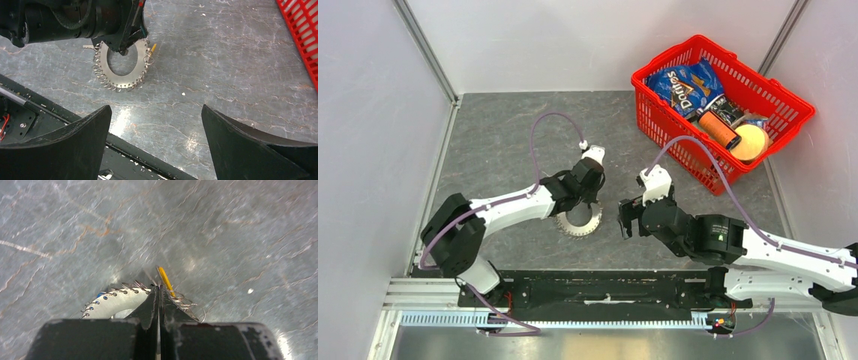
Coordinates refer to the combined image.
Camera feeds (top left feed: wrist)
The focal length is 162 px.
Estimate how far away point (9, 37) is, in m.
0.15
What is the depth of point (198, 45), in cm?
38.1
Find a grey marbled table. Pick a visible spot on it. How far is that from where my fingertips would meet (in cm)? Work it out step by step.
Where the fingertips would meet: pixel (156, 109), depth ≈ 14.9 cm
Grey marbled table: pixel (224, 74), depth ≈ 36.3 cm
Forward = object depth − fingertip depth = 36.3 − 14.9 = 21.4 cm
Right of the fingertips ≈ 15.2 cm
Down from the fingertips ≈ -5.2 cm
Distance = √(forward² + right² + down²) = √(21.4² + 15.2² + (-5.2)²) = 26.8 cm
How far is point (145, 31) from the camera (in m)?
0.30
